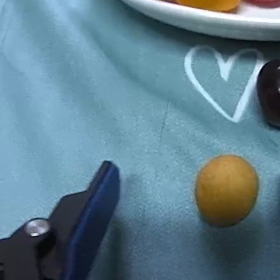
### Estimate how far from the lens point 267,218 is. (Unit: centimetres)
approx. 12.0 cm

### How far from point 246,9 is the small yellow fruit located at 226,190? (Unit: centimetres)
approx. 12.1 cm

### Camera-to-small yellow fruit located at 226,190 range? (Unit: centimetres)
approx. 11.2 cm

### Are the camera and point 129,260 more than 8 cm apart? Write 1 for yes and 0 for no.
1

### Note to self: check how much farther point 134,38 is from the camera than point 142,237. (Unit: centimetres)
approx. 5.8 cm

